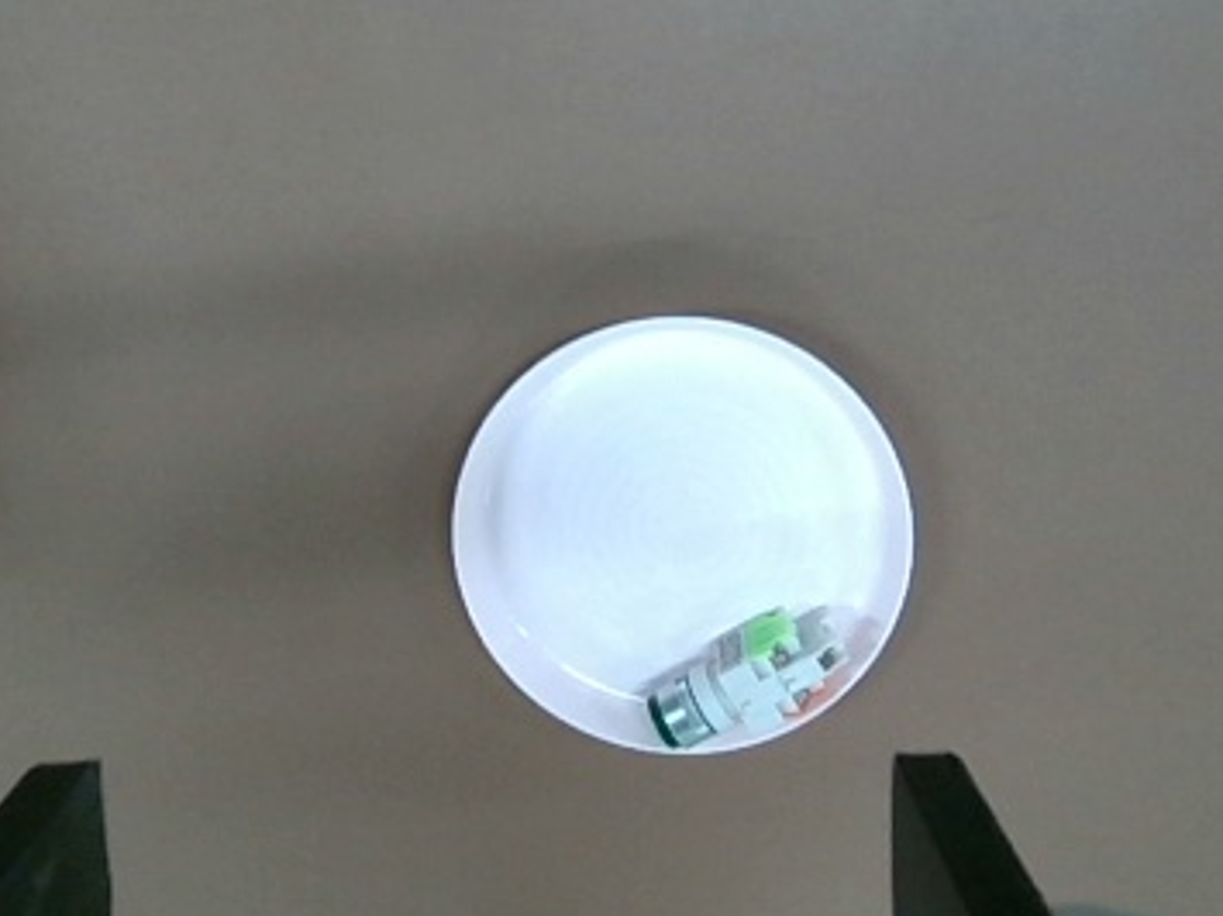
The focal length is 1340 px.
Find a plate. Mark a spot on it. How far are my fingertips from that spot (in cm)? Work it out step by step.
Where the fingertips would meet: pixel (499, 783), depth ≈ 16.4 cm
Plate: pixel (683, 480), depth ≈ 54.6 cm
Forward = object depth - fingertip depth = 54.6 - 16.4 = 38.2 cm
Right of the fingertips ≈ 5.0 cm
Down from the fingertips ≈ 1.5 cm
Distance = √(forward² + right² + down²) = √(38.2² + 5.0² + 1.5²) = 38.6 cm
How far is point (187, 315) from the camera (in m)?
0.553
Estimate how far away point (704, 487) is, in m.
0.546
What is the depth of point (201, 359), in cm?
55.6
